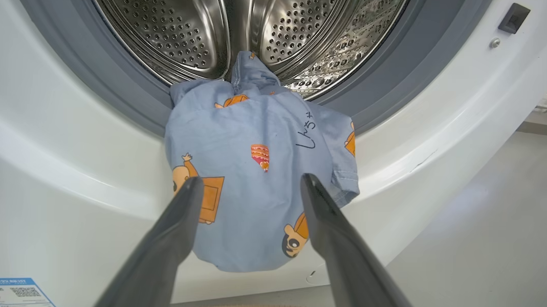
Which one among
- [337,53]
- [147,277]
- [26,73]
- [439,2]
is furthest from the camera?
[337,53]

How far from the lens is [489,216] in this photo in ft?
2.584

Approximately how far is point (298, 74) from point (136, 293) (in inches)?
20.72

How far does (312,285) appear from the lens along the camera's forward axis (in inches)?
17.40

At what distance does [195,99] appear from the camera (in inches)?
7.58

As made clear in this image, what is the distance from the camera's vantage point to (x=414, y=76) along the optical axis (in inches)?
8.97

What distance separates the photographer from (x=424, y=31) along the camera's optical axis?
229 millimetres

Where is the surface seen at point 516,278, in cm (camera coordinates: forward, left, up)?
(61.9, -58.7, -30.2)

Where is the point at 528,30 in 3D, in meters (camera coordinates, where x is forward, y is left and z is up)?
(0.218, -0.231, 0.111)

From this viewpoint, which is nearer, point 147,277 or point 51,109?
point 147,277

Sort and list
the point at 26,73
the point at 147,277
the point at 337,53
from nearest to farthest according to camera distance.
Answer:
the point at 147,277 < the point at 26,73 < the point at 337,53

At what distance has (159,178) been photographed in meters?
0.230

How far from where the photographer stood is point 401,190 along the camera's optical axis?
310 millimetres

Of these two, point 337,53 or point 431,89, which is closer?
point 431,89

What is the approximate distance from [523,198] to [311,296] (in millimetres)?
948

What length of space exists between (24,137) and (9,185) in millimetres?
40

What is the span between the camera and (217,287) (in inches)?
14.23

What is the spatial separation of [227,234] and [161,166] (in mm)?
87

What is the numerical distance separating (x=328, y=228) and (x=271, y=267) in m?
0.151

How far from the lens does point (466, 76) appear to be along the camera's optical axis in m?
0.241

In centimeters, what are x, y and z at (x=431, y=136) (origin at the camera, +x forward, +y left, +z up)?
(27.7, -17.1, 1.9)

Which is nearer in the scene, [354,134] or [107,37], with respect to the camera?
[107,37]

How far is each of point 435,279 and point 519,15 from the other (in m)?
0.541
